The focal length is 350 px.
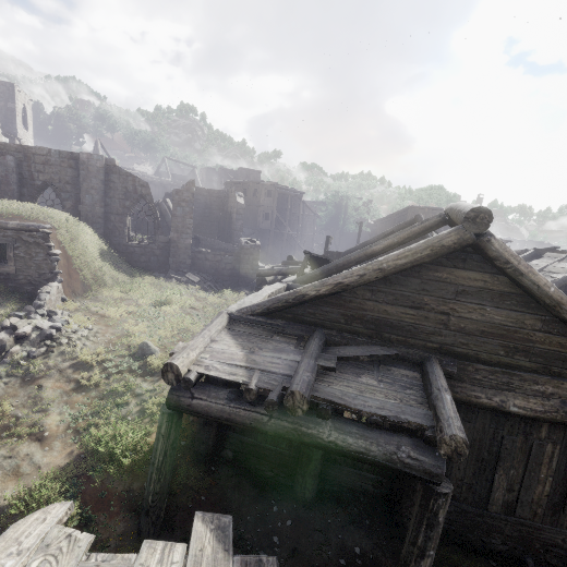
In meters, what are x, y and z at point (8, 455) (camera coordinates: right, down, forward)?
(-6.26, 3.90, 7.38)

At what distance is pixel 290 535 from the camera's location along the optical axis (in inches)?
268

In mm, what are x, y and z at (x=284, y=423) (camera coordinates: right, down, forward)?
(1, 2239, 5426)

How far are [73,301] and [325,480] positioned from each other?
12.5 metres

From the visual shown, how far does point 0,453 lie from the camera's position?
24.2 feet

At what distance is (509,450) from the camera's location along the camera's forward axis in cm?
669

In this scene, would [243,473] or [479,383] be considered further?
[243,473]

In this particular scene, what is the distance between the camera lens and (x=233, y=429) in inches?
320

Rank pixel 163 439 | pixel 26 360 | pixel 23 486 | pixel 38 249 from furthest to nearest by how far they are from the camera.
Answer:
pixel 38 249
pixel 26 360
pixel 23 486
pixel 163 439

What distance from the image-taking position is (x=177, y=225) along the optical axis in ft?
74.2

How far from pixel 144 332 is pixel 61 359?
11.0 feet

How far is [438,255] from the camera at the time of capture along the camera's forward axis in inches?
255

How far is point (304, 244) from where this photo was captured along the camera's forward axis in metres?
50.3

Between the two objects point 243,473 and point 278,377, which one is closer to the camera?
point 278,377

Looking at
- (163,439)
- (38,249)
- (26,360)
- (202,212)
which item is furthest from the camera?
(202,212)

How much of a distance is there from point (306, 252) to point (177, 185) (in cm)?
4306

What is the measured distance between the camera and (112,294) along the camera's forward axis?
15.8 metres

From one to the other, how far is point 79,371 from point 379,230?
179 ft

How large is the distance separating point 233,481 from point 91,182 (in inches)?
777

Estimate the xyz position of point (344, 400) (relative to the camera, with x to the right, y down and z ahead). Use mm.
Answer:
(957, 1881, 5509)

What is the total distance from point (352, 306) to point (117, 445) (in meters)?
6.23

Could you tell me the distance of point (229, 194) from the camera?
36339 millimetres

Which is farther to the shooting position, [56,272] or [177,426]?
[56,272]
